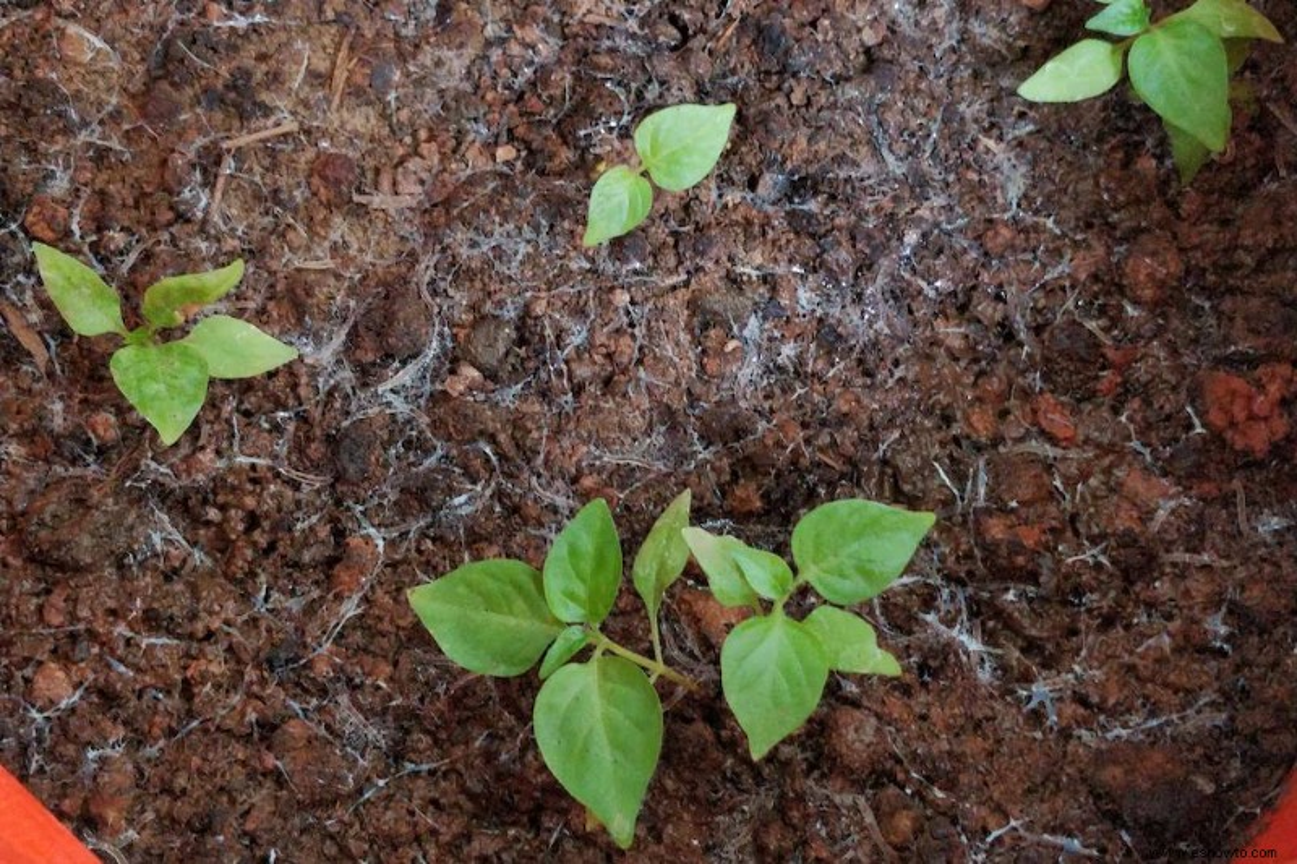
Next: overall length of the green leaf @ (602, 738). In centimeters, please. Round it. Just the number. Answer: 4
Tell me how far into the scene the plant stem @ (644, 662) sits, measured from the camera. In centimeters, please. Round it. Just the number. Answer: 36
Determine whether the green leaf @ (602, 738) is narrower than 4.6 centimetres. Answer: yep
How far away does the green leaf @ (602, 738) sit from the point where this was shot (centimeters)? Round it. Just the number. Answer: 35
